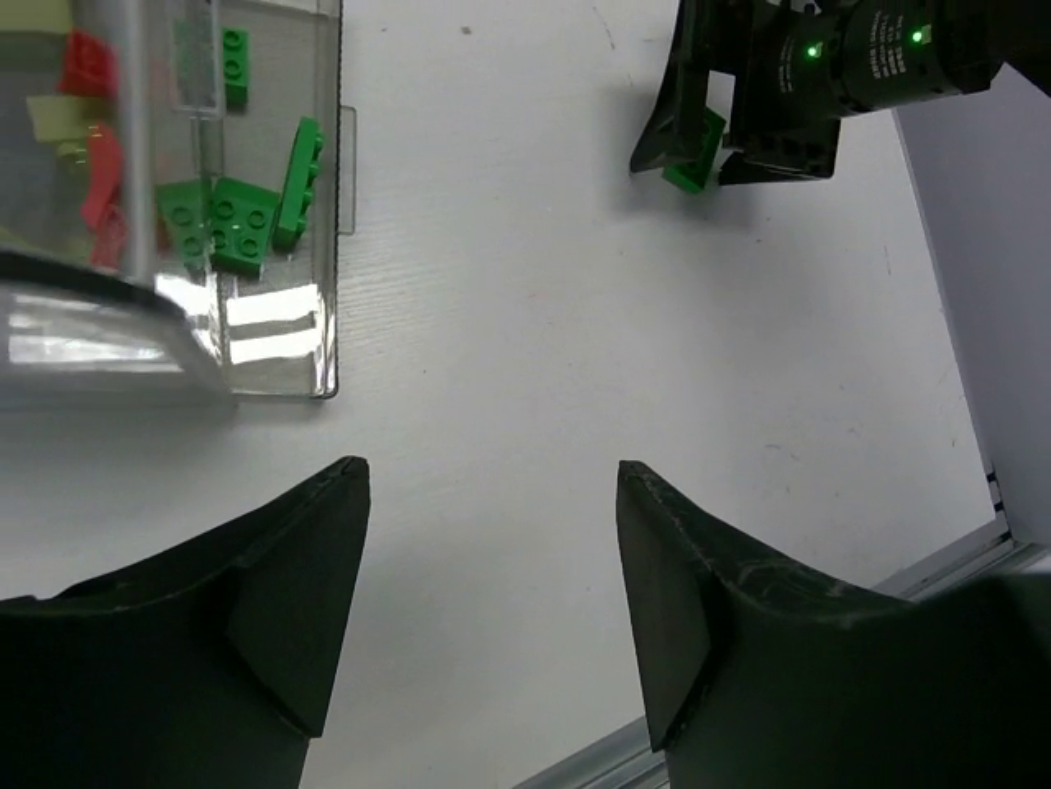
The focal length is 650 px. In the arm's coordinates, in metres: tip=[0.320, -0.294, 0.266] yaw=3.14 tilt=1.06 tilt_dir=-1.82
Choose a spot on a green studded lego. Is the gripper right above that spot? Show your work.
Green studded lego: pixel (235, 40)
Where the gripper would land: (334, 476)
Error right in the picture: about -0.066 m
Error up in the picture: about 0.236 m
Picture right, in the arm's axes = (cos(yaw), sin(yaw)) = (cos(3.14), sin(3.14)) = (-1.000, 0.002)
Picture up, in the arm's axes = (-sin(yaw), cos(yaw)) = (-0.002, -1.000)
Move = error right * picture right + error up * picture up = -0.066 * (-1.000, 0.002) + 0.236 * (-0.002, -1.000) = (0.066, -0.236) m
Target = tip + move = (0.320, -0.294) + (0.066, -0.236) = (0.386, -0.530) m
Distance to move = sqrt(0.066^2 + (-0.236)^2) = 0.245 m
Lined up (within 0.02 m)? 0.245 >= 0.02, so no
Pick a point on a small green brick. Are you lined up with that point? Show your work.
Small green brick: pixel (298, 196)
Where the gripper would land: (334, 476)
Error right in the picture: about -0.030 m
Error up in the picture: about 0.150 m
Picture right, in the arm's axes = (cos(yaw), sin(yaw)) = (cos(3.14), sin(3.14)) = (-1.000, 0.002)
Picture up, in the arm's axes = (-sin(yaw), cos(yaw)) = (-0.002, -1.000)
Move = error right * picture right + error up * picture up = -0.030 * (-1.000, 0.002) + 0.150 * (-0.002, -1.000) = (0.030, -0.150) m
Target = tip + move = (0.320, -0.294) + (0.030, -0.150) = (0.350, -0.444) m
Distance to move = sqrt(0.030^2 + (-0.150)^2) = 0.153 m
Lined up (within 0.02 m)? 0.153 >= 0.02, so no
